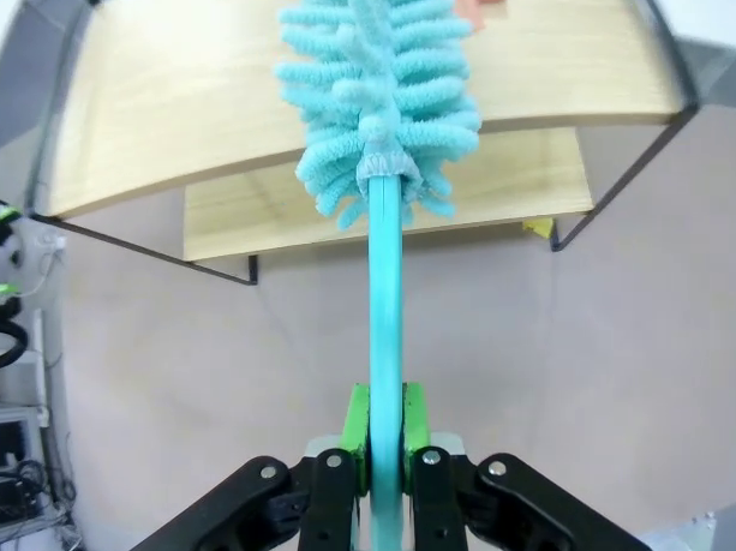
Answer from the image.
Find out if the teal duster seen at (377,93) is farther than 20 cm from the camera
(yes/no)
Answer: no
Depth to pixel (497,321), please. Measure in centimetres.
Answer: 50.8
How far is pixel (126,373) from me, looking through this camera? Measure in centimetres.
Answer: 59.5
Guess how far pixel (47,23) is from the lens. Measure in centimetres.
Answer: 166.5
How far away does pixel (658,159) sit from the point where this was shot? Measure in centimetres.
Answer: 49.0
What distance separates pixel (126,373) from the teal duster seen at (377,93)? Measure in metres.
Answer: 0.641
